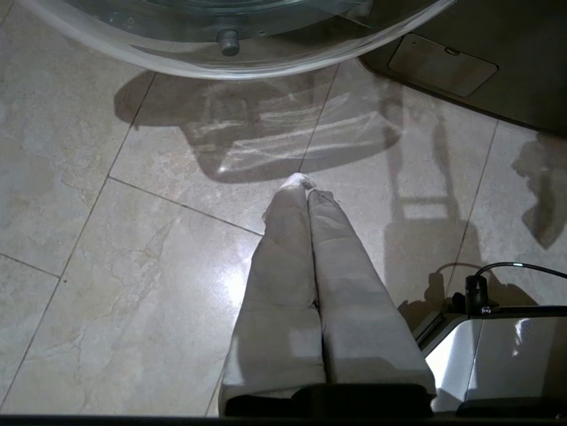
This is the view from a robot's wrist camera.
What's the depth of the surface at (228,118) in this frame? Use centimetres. 74.4cm, roughly.
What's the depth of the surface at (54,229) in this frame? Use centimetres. 67.8cm, roughly.
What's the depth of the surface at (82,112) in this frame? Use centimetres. 73.3cm, roughly.
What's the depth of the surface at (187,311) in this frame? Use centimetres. 67.7cm, roughly.
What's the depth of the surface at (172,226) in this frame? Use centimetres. 70.0cm, roughly.
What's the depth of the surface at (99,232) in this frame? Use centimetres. 68.5cm, roughly.
